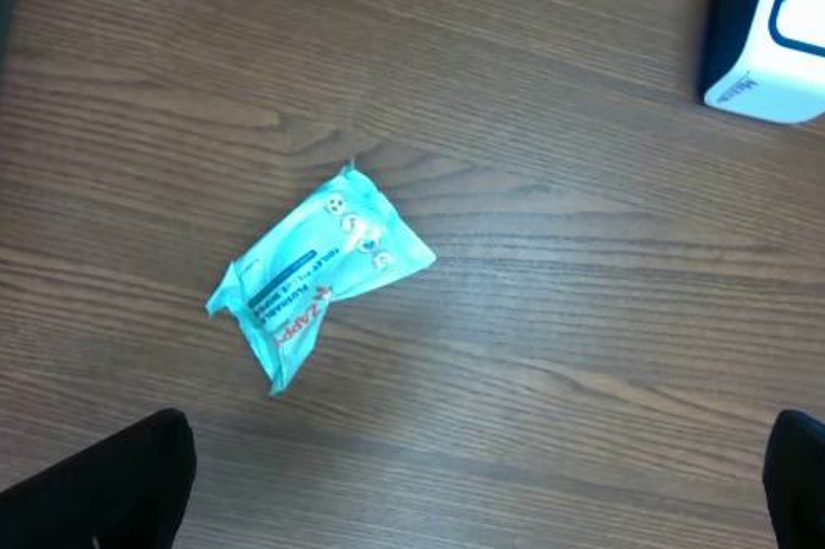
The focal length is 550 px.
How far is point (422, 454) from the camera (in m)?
0.35
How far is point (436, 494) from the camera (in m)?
0.35
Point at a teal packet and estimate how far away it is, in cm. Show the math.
Position in the image: (341, 247)
Edges: (245, 336), (394, 209)
Span in the image = sqrt((394 - 245)^2 + (336 - 209)^2) = 196 px
Real span: about 11.7 cm
Distance = focal length * real span / span in the image = 550 * 11.7 / 196 = 32.8 cm
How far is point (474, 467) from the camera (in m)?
0.36
